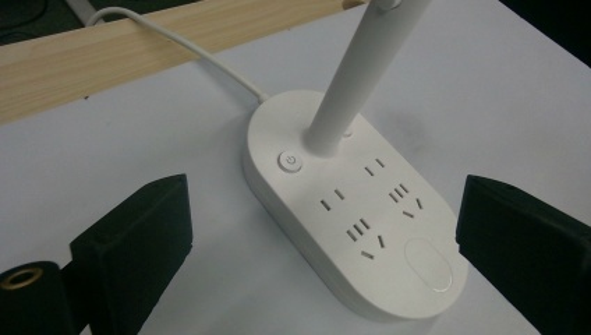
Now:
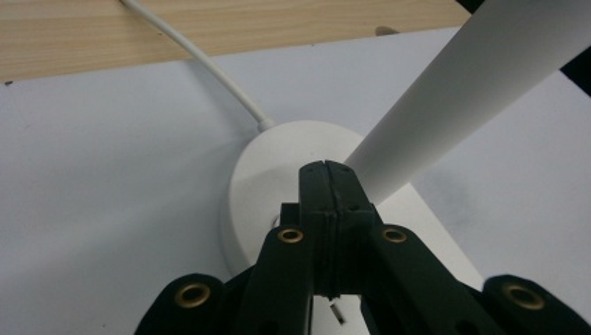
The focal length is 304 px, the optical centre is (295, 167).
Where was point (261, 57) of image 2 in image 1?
[250, 47]
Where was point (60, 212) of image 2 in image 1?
[143, 175]
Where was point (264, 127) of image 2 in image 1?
[261, 100]
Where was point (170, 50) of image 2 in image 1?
[180, 53]
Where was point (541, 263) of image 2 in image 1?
[483, 171]
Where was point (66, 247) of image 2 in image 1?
hidden
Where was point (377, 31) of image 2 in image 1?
[343, 5]
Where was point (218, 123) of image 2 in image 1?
[228, 103]
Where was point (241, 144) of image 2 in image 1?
[248, 115]
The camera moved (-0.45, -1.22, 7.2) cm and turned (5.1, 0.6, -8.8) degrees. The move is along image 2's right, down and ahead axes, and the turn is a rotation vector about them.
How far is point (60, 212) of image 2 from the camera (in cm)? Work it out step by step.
In image 1: (143, 175)
Lens distortion: small
With the camera's turn undone = (143, 175) rotated by (-5.1, -0.6, 8.8) degrees = (137, 178)
Shift in x = 137 - 60 = 77 px
Pixels from centre = 137 - 295 = -158 px
Depth = (focal length * move right - pixels from centre * move ahead) / shift = (304 * (-0.45) - (-158) * 7.2) / 77 = (-136.8 - (-1137.6)) / 77 = 1000.8 / 77 = 13.0 cm
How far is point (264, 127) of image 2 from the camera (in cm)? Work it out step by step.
In image 1: (261, 100)
Lens distortion: small
With the camera's turn undone = (261, 100) rotated by (-5.1, -0.6, 8.8) degrees = (267, 123)
Shift in y = 123 - 127 = -4 px, too small to triangulate
Depth by eye ~ 16.7 cm
